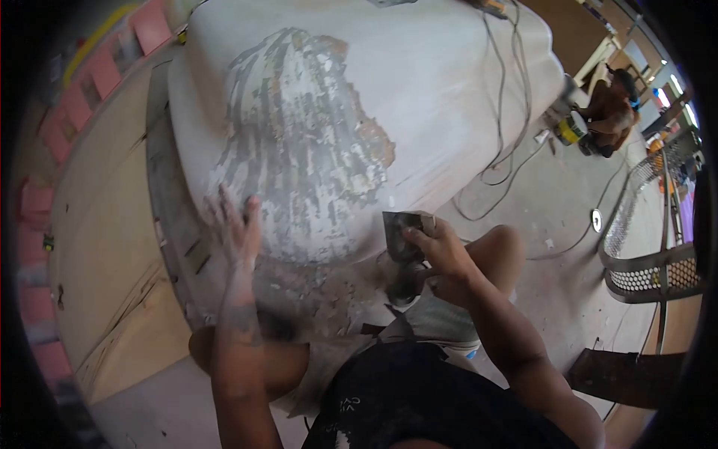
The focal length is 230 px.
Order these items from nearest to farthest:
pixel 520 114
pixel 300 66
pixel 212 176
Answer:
pixel 300 66 → pixel 212 176 → pixel 520 114

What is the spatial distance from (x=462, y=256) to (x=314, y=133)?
0.316 metres

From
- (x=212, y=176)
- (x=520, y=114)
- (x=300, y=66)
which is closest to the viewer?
(x=300, y=66)

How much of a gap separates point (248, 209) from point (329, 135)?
19.8 cm

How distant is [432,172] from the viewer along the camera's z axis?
477 millimetres

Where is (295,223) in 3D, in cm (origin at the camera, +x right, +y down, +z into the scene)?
(-12.2, 0.5, 41.7)

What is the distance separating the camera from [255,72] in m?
0.292

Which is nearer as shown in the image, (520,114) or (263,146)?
(263,146)

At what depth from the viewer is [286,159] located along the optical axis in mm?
395

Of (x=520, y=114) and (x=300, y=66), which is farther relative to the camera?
(x=520, y=114)

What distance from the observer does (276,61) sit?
0.948ft

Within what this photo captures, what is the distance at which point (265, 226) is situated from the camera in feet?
1.358

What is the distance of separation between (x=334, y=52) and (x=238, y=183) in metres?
0.310

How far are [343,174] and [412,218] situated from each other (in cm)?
14.9

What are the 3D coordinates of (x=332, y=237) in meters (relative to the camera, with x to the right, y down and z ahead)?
(-0.053, 0.030, 0.433)

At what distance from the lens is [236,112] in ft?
1.088

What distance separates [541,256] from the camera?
31.17 inches

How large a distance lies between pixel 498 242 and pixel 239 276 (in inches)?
18.97

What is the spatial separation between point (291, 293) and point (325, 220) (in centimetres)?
45.0

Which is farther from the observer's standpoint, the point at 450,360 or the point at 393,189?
the point at 393,189

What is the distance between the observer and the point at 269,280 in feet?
2.459

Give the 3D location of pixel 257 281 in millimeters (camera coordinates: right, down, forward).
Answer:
(-366, 213, 742)

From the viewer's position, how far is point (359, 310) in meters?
0.763
